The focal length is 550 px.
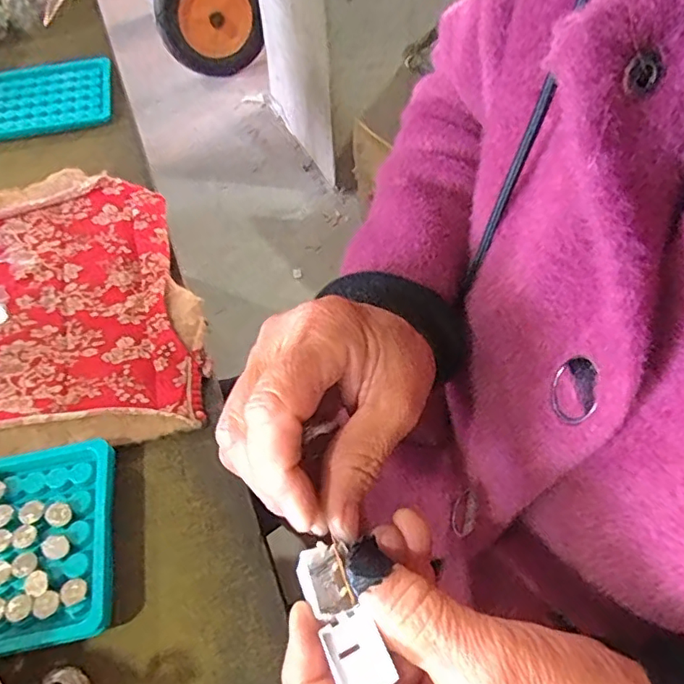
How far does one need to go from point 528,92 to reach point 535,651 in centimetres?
22.6

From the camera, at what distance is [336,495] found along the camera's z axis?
216mm

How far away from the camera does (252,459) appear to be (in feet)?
0.68

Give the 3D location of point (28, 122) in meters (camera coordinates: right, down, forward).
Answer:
(-0.256, -0.179, 0.475)

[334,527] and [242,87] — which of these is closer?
[334,527]

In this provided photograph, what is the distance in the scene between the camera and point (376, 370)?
235 millimetres

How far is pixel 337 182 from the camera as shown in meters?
1.45

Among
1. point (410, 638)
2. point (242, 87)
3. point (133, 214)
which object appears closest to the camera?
point (410, 638)

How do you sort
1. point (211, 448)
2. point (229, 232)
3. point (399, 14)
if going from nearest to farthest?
point (211, 448)
point (399, 14)
point (229, 232)

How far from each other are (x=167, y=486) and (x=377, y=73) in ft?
3.90

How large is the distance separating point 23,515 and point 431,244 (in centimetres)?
24.5

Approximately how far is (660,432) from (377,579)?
11.9 centimetres

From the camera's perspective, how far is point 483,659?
0.546ft

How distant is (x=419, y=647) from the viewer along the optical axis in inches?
6.95

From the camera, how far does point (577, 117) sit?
16.0cm

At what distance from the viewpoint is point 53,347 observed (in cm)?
34.3

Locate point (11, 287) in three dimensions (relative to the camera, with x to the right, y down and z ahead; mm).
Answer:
(-214, -35, 370)

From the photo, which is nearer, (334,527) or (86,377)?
(334,527)

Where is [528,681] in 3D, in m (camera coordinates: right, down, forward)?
(0.057, 0.104, 0.162)

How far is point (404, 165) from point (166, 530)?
0.25 metres

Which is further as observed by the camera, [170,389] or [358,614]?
[170,389]

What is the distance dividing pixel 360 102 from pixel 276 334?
1.19 meters

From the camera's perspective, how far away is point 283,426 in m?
0.20
